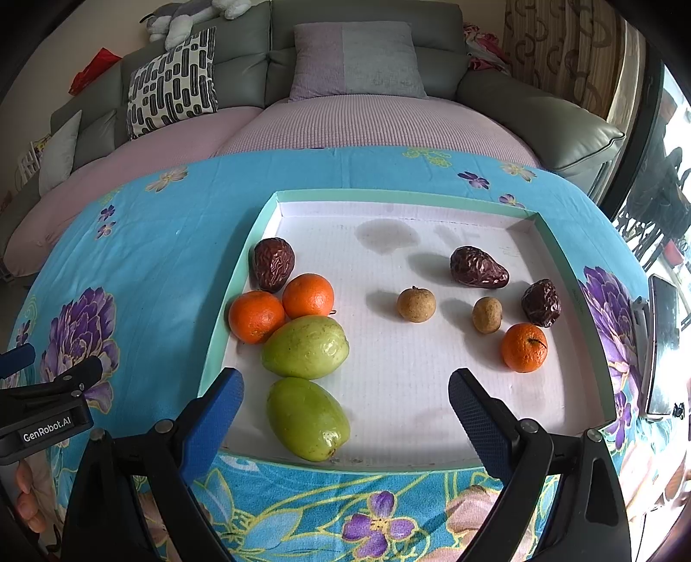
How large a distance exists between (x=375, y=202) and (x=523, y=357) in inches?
7.68

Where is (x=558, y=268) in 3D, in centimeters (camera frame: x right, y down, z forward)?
(21.7, -3.0, 20.3)

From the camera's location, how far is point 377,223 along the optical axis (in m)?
0.258

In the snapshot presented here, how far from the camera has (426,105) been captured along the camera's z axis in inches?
21.30

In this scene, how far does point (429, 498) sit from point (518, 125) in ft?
2.608

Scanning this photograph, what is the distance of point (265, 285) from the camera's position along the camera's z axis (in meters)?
0.197

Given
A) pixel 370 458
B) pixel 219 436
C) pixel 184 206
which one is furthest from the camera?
pixel 184 206

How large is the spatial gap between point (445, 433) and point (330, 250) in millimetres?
177

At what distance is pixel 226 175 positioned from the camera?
0.340m

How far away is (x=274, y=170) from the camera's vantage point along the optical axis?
13.39 inches

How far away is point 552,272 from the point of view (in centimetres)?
21.1

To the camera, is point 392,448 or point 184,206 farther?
point 184,206

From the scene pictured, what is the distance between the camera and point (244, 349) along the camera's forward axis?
7.18 inches

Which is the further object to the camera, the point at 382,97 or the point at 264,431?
the point at 382,97

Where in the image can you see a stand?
(640, 339)

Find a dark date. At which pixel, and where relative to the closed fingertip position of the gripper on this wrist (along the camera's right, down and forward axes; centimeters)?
(273,263), offset (-5.5, -6.3, 6.7)

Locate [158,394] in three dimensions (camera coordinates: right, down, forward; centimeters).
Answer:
(-14.4, 7.5, 15.8)

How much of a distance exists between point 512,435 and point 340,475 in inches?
4.37

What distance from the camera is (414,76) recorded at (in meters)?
0.574
